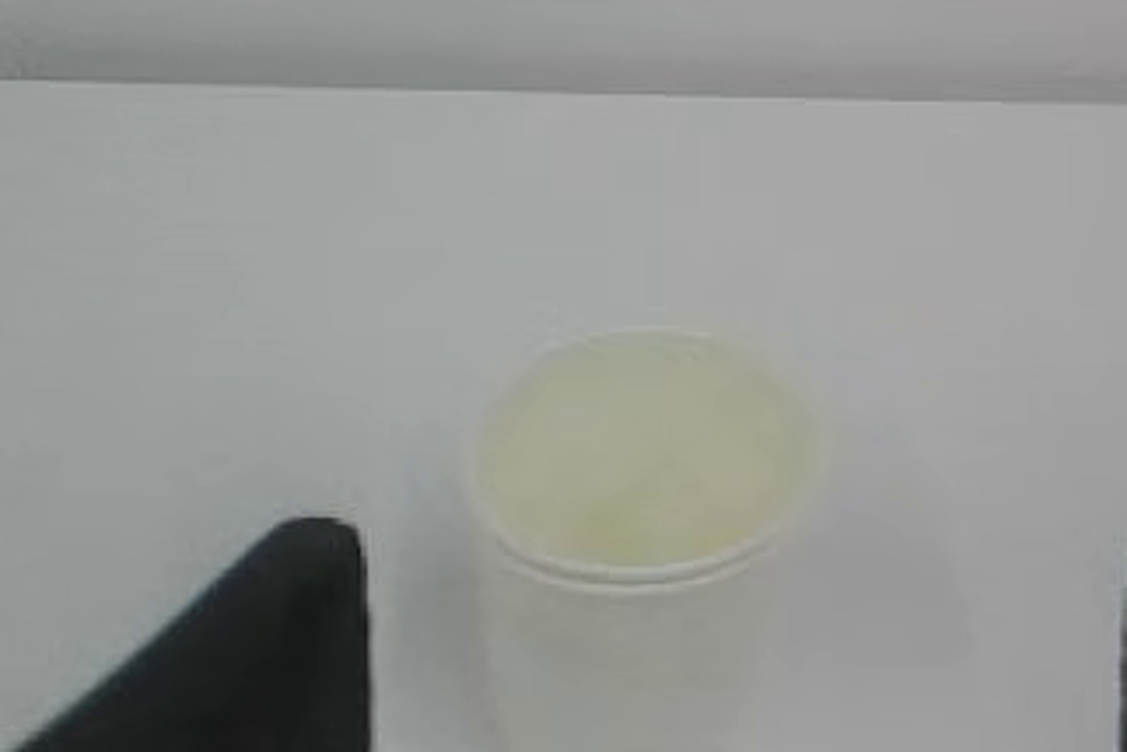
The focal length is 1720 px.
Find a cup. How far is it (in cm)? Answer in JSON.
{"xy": [638, 473], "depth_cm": 37.4}
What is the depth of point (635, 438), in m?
0.371
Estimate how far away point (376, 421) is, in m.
0.450
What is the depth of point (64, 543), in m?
0.406
